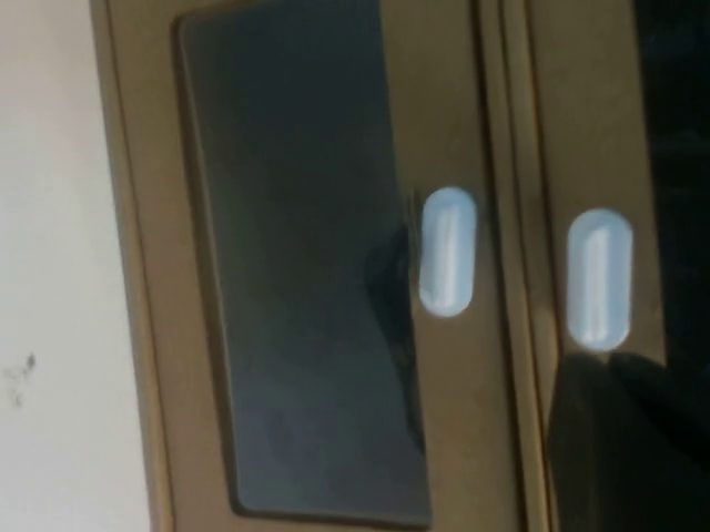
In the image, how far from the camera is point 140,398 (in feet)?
0.82

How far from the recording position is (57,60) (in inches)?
9.07

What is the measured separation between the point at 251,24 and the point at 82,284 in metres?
0.10

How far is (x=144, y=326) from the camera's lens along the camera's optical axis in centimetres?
25.1

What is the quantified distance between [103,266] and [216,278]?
4.0cm

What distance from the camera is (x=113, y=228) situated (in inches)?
9.73

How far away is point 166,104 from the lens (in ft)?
0.79

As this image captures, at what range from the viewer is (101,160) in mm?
245

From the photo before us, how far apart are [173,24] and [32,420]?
140 millimetres

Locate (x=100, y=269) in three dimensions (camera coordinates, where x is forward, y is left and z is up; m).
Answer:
(0.239, 0.087, 0.001)

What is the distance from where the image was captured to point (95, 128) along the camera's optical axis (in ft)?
0.80

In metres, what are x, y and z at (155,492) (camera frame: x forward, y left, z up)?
(0.252, 0.071, -0.082)

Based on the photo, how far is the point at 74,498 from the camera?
218mm

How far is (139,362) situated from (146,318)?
0.02 metres

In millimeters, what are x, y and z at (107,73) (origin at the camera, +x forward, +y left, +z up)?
(247, 87, 73)

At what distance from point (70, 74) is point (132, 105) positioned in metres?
0.02

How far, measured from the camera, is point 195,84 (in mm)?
236
